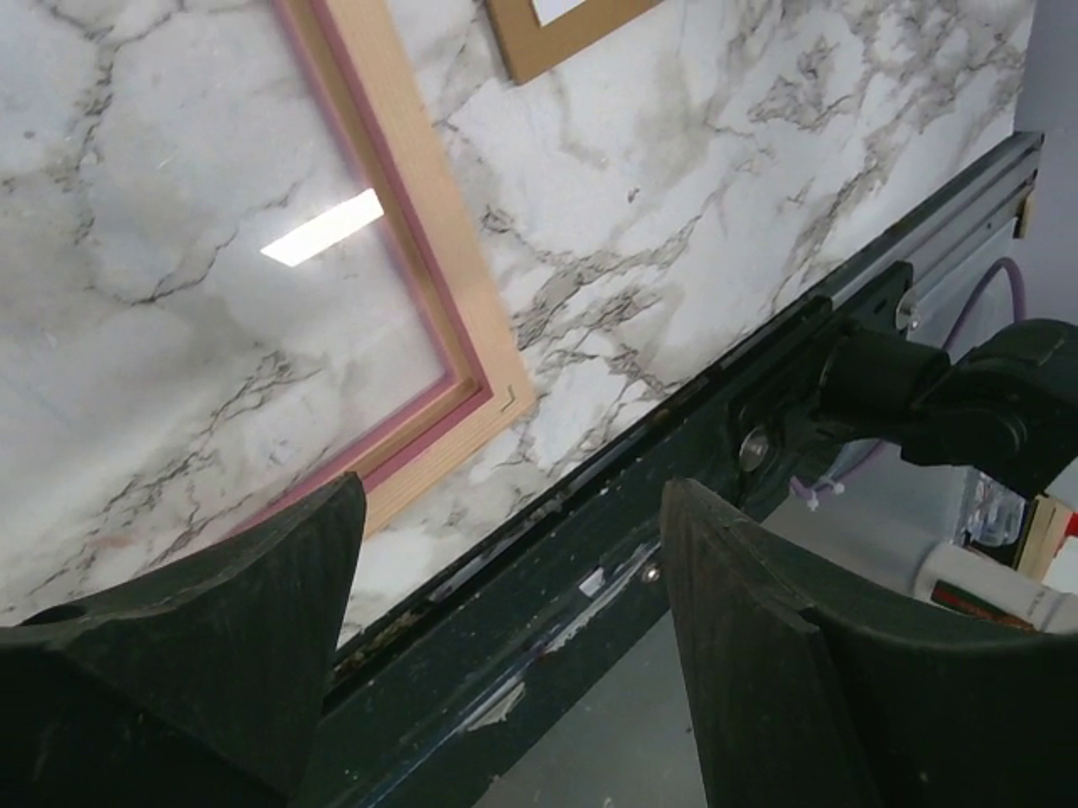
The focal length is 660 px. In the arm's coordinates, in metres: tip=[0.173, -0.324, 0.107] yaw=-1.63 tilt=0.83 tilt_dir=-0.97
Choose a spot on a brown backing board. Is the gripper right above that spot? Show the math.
Brown backing board: pixel (533, 46)
Spot straight below the gripper: (335, 383)
Offset right in the picture ~ 0.076 m
Offset up in the picture ~ 0.101 m
Picture right, in the arm's axes = (cos(yaw), sin(yaw)) = (cos(-1.63), sin(-1.63)) = (-0.059, -0.998)
Picture up, in the arm's axes = (-sin(yaw), cos(yaw)) = (0.998, -0.059)
Move = offset right * picture right + offset up * picture up = 0.076 * (-0.059, -0.998) + 0.101 * (0.998, -0.059) = (0.096, -0.082) m
Target = tip + move = (0.173, -0.324) + (0.096, -0.082) = (0.269, -0.406) m
Length of the move = sqrt(0.096**2 + (-0.082)**2) = 0.126 m
Lined up (within 0.02 m)? 0.126 >= 0.02, so no
